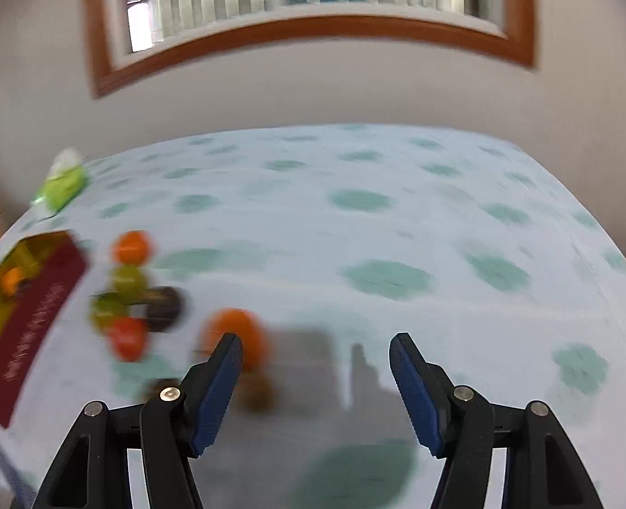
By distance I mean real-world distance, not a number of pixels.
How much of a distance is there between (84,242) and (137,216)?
0.094 meters

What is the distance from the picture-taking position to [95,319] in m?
0.168

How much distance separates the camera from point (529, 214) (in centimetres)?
28.1

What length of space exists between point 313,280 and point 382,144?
1.129 feet

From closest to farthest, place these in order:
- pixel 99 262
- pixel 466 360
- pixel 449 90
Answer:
1. pixel 466 360
2. pixel 99 262
3. pixel 449 90

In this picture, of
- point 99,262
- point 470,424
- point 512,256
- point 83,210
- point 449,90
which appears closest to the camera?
point 470,424

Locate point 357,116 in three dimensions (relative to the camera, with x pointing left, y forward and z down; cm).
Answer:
(-12.2, 71.1, -38.4)

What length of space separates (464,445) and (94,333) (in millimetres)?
267

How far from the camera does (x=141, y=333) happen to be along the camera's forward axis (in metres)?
0.165

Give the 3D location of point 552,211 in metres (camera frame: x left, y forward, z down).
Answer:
(-0.338, 0.288, -0.065)

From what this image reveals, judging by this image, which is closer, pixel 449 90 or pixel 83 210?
pixel 83 210

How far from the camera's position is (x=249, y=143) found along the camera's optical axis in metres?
0.510

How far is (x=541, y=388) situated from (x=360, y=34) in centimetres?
79.3

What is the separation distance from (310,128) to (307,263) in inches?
16.65

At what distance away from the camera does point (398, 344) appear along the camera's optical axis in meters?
0.105

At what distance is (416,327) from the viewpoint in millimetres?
180

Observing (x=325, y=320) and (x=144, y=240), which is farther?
(x=144, y=240)

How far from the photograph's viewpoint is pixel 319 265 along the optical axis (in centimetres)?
23.4

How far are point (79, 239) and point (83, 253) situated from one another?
0.103 meters

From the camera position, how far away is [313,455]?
121 millimetres

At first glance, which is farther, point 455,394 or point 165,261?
point 165,261

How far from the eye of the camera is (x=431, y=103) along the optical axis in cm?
64.4

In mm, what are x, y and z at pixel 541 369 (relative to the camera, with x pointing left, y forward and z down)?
(-162, 137, 79)
